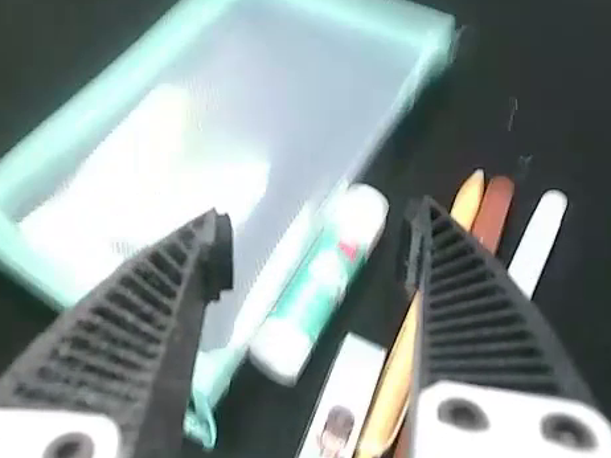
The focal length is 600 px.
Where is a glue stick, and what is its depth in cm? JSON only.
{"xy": [315, 283], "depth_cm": 24.9}
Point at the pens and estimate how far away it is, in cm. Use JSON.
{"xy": [499, 203], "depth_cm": 27.5}
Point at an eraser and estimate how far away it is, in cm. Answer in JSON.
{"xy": [335, 420], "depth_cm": 21.6}
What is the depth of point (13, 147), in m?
0.275
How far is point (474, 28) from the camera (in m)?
0.357
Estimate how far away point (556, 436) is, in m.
0.075
